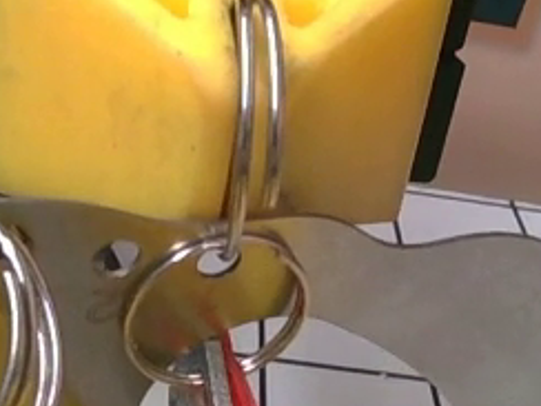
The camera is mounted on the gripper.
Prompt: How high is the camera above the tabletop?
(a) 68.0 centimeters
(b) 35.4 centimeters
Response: b

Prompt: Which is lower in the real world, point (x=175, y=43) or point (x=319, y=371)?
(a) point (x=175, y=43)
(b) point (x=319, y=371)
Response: b

